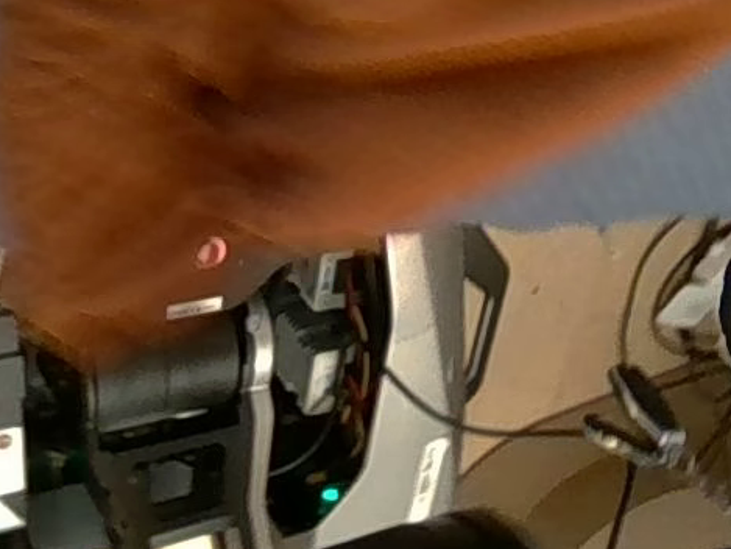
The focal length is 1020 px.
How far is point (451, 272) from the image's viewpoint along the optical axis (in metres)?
0.80

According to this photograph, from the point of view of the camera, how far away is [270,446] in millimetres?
799

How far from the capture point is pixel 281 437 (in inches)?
31.99

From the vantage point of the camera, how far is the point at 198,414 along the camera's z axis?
29.80 inches

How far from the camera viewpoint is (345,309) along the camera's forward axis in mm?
801

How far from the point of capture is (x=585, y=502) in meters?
1.32

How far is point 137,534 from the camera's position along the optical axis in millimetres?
754

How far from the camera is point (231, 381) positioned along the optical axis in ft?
2.46

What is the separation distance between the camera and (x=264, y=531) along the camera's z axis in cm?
79.9
